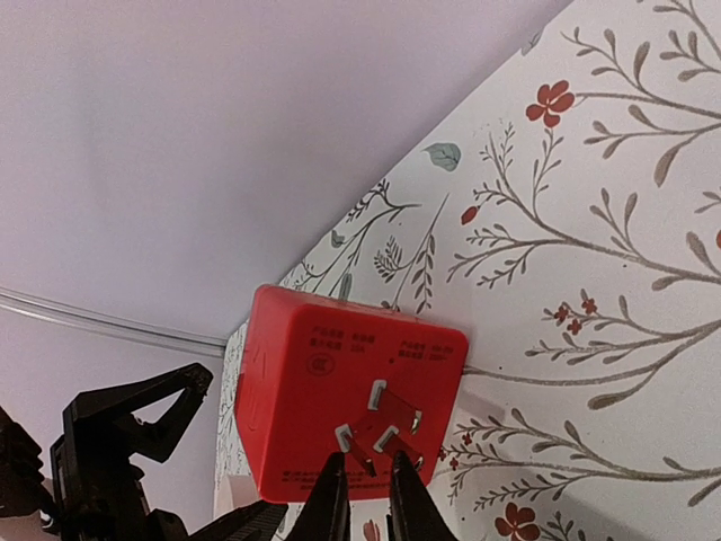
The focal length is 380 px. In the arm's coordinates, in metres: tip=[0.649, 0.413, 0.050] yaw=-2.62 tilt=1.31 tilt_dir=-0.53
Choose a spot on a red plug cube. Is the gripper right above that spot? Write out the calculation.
Red plug cube: at (358, 380)
Spot straight below the gripper: (463, 462)
Error right in the picture ≈ 0.001 m
Error up in the picture ≈ 0.025 m
Picture right, in the arm's axes = (cos(yaw), sin(yaw)) = (cos(-2.62), sin(-2.62)) = (-0.867, -0.498)
Picture up, in the arm's axes = (-sin(yaw), cos(yaw)) = (0.498, -0.867)
Move = error right × picture right + error up × picture up = 0.001 × (-0.867, -0.498) + 0.025 × (0.498, -0.867) = (0.012, -0.022) m
Goal = tip + move = (0.649, 0.413) + (0.012, -0.022) = (0.661, 0.391) m
Length of the move = √(0.012² + (-0.022)²) = 0.025 m
Lined up (within 0.02 m)? 0.025 ≥ 0.02, so no
